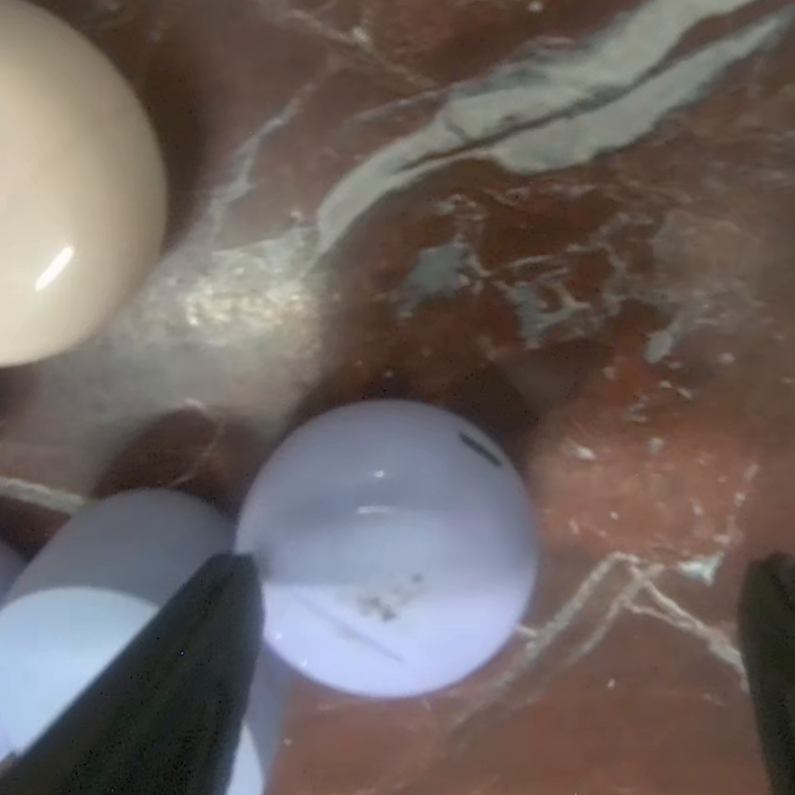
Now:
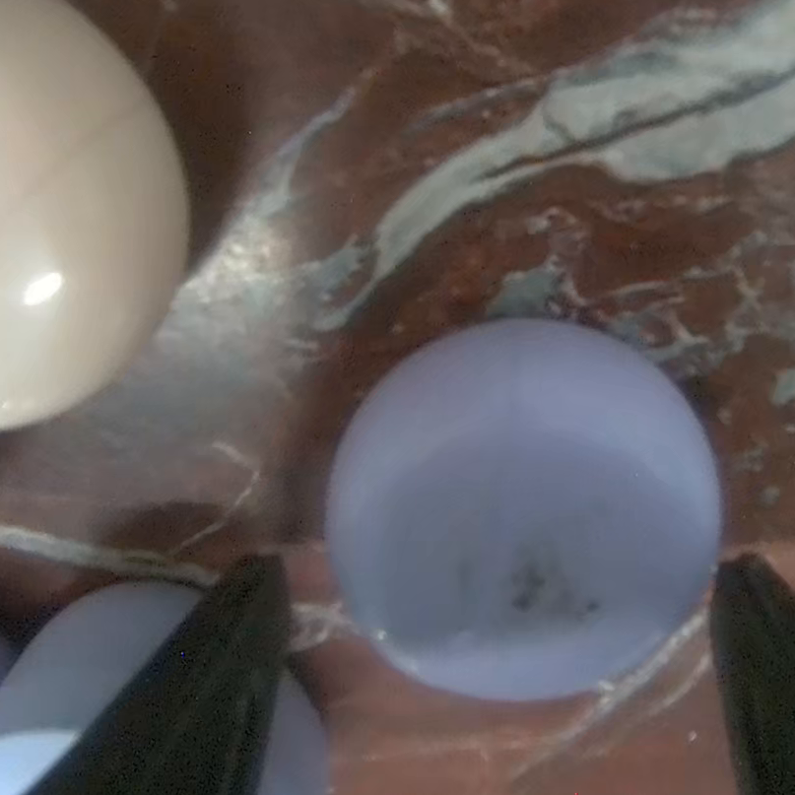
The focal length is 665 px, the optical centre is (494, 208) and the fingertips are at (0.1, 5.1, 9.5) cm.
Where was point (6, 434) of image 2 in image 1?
[16, 377]
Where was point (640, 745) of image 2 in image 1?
[565, 692]
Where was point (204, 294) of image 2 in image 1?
[179, 266]
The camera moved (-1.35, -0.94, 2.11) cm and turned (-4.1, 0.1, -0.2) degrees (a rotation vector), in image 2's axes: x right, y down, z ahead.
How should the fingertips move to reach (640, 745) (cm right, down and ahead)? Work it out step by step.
Same point in image 1: (565, 692)
Lens distortion: small
With the camera's turn undone = (565, 692) rotated by (4.1, -0.1, 0.2) degrees = (559, 623)
Parallax in y = 623 - 745 = -122 px
Pixels from centre = 623 - 208 = 415 px
Depth = (focal length * move down - pixels from centre * move ahead) / parallax = (665 * (-0.94) - 415 * 2.11) / (-122) = (-625.1 - 875.65) / (-122) = -1500.75 / (-122) = 12.3 cm
Right of the camera ≈ 2.7 cm
Down from the camera ≈ 9.3 cm
From the fingertips = (right, down, depth) - fingertips = (2.7, 9.3, 12.3) - (0.1, 5.1, 9.5) = (2.6, 4.2, 2.8) cm
Between the fingers? no
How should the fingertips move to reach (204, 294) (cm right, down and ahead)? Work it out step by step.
Same point in image 1: (179, 266)
Lens distortion: small
With the camera's turn undone = (179, 266) rotated by (4.1, -0.1, 0.2) degrees = (179, 217)
Parallax in y = 217 - 294 = -77 px
Pixels from centre = 217 - 208 = 9 px
Depth = (focal length * move down - pixels from centre * move ahead) / parallax = (665 * (-0.94) - 9 * 2.11) / (-77) = (-625.1 - 18.99) / (-77) = -644.09 / (-77) = 8.4 cm
Right of the camera = (x - centre x) * depth / focal length = (204 - 494) * 8.4 / 665 = -3.7 cm
Down from the camera = (y - centre y) * depth / focal length = (294 - 208) * 8.4 / 665 = 1.1 cm
From the fingertips = (right, down, depth) - fingertips = (-3.7, 1.1, 8.4) - (0.1, 5.1, 9.5) = (-3.8, -4.0, -1.1) cm
Between the fingers? no
